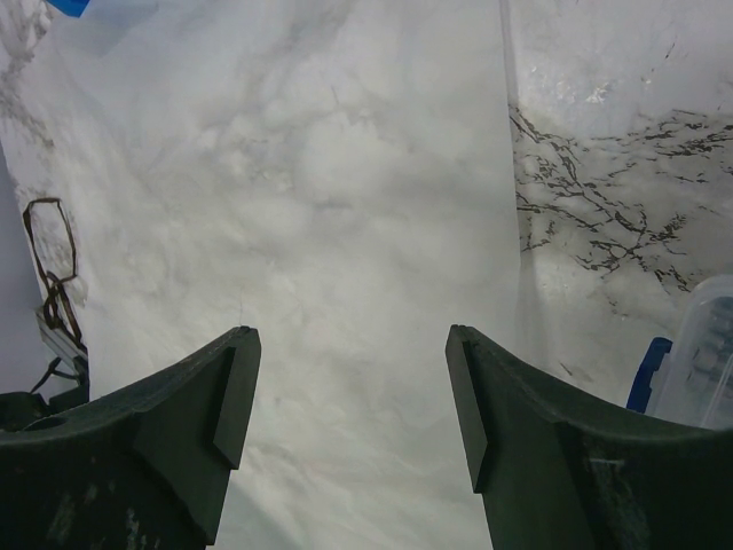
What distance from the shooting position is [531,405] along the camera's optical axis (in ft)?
0.263

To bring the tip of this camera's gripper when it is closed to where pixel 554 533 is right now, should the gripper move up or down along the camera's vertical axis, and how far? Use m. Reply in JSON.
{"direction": "down", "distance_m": 0.021}

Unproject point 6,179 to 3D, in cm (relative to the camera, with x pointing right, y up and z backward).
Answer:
(-59.9, 16.3, -72.9)

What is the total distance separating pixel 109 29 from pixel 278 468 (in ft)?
1.301

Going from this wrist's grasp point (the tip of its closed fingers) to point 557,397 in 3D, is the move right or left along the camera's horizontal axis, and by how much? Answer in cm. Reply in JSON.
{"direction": "right", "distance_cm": 4.1}

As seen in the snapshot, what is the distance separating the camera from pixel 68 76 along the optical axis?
1.478 ft

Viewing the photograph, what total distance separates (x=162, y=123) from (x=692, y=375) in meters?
0.377

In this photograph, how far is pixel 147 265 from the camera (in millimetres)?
446

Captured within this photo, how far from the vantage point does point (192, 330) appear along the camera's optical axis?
41.7 cm

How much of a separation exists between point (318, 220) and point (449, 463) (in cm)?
15.9

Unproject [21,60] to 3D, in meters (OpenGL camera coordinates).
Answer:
(-0.415, 0.259, -0.527)

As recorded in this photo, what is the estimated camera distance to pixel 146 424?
0.253 feet

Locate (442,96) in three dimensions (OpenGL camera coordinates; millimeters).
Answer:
(32, 80, -197)

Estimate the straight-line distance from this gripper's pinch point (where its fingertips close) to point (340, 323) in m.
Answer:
0.132

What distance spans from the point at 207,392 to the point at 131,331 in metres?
0.491

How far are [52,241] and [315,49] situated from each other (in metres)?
0.597

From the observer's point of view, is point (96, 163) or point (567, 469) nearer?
point (567, 469)

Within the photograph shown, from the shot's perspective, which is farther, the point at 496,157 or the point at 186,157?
the point at 186,157

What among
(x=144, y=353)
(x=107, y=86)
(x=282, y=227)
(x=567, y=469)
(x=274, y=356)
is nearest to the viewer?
(x=567, y=469)

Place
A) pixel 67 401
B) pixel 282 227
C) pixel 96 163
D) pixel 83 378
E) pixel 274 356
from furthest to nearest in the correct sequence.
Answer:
pixel 83 378 → pixel 67 401 → pixel 96 163 → pixel 274 356 → pixel 282 227

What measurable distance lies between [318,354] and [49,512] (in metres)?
0.246

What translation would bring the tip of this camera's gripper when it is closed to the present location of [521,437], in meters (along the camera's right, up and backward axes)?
(0.034, -0.010, 0.066)

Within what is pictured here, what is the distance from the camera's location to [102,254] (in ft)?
1.707

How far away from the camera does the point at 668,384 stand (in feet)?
0.430

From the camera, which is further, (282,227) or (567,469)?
(282,227)

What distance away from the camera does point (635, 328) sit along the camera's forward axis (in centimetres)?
17.2

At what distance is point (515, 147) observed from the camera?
18.2 cm
